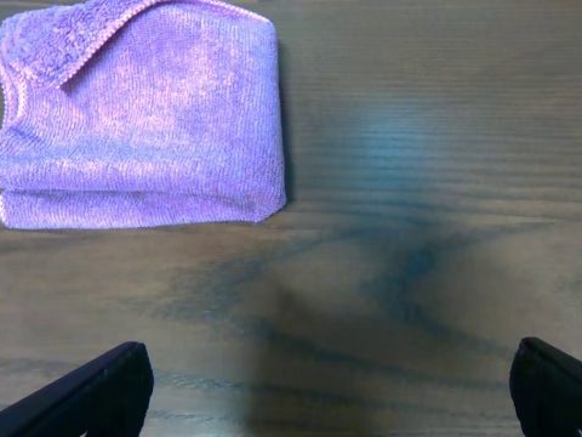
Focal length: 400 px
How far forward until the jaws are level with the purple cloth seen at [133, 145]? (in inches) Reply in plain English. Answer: It's 4.8 inches.
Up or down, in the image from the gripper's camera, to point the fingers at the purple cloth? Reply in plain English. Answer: It has to go up to point at the purple cloth.
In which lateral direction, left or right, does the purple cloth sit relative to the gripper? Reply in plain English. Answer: Left, that's it.
